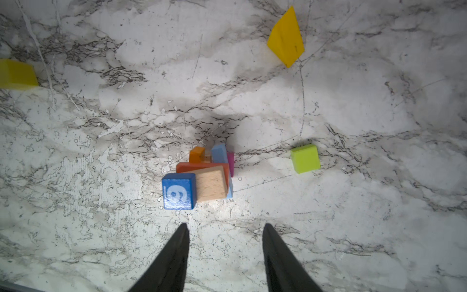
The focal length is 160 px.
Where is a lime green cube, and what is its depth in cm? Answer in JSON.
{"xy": [305, 159], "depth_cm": 21.5}
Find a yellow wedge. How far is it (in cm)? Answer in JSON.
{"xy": [286, 38], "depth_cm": 18.6}
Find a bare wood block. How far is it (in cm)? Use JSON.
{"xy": [211, 185], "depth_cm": 16.8}
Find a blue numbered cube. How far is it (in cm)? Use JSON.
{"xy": [179, 191], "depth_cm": 15.6}
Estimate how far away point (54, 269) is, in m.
0.294
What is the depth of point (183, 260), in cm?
8.1
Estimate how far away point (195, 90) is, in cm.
22.8
